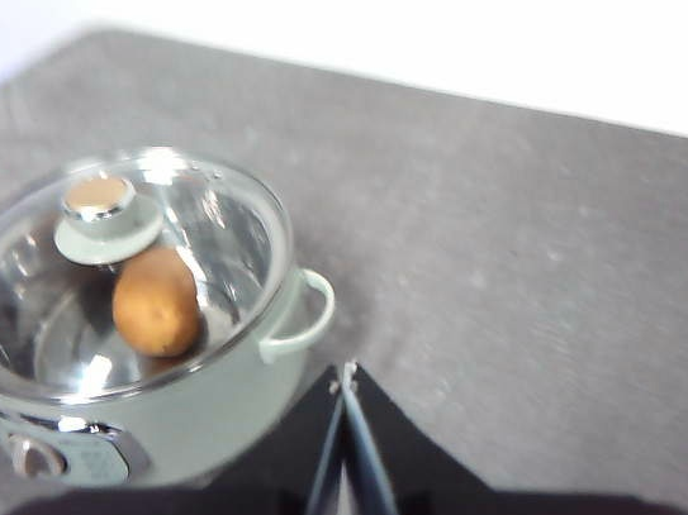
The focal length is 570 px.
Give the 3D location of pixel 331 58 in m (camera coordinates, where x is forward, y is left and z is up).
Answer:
(0.879, 0.019, 0.303)

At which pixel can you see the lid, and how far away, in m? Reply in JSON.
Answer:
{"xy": [222, 220], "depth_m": 0.473}

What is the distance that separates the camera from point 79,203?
14.27 inches

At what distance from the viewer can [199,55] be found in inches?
36.52

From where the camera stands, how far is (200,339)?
471 millimetres

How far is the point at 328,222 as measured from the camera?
63.7 cm

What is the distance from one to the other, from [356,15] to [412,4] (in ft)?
0.280

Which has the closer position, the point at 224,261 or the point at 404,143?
the point at 224,261

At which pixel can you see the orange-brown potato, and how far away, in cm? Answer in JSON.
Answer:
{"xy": [159, 299], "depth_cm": 42.8}

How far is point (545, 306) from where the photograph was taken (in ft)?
1.779

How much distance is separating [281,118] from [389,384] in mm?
445

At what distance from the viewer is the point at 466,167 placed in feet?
2.292

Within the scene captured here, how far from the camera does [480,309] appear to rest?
0.542 m

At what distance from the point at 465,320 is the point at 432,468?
46.1 cm

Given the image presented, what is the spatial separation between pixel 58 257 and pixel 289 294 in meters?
0.198

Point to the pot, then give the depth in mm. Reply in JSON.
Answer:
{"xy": [202, 410], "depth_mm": 364}

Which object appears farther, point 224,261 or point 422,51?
point 422,51

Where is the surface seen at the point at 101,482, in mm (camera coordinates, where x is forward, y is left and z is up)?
(362, 154, -143)

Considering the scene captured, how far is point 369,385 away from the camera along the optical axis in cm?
11.7

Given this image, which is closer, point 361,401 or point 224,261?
point 361,401
